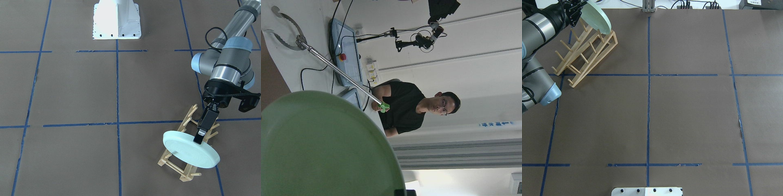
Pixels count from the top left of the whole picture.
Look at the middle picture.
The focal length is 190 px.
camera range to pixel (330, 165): 20 centimeters
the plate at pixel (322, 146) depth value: 20 centimeters
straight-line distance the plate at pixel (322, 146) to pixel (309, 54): 57 centimeters
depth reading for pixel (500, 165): 41 centimeters
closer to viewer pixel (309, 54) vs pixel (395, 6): pixel (309, 54)
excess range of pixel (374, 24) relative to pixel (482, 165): 185 centimeters
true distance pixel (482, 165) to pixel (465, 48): 210 centimeters
